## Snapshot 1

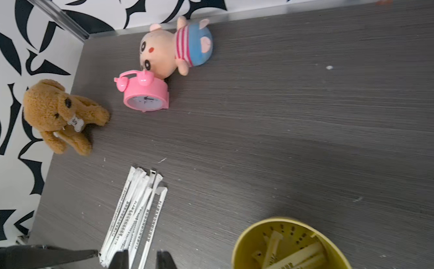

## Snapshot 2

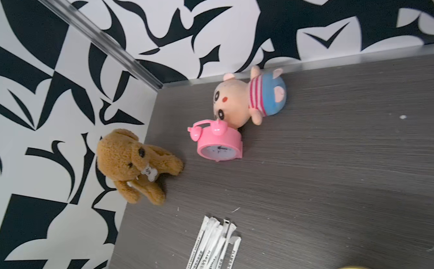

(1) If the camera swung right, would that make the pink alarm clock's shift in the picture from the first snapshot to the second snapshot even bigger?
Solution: no
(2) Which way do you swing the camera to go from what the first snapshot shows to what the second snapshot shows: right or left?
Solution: left
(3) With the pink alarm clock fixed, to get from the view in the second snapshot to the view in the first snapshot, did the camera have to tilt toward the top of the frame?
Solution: no
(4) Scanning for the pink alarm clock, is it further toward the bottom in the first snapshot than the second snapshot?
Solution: no
